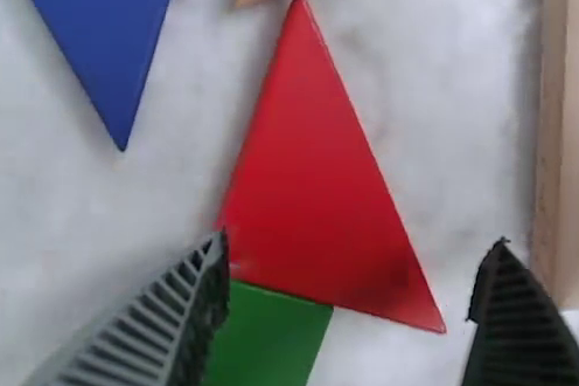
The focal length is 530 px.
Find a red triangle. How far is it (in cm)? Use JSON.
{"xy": [309, 215], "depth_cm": 13.4}
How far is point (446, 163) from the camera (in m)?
0.143
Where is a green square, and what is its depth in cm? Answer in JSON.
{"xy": [265, 346], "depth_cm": 13.9}
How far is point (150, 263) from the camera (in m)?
0.134
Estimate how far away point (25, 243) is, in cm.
12.8
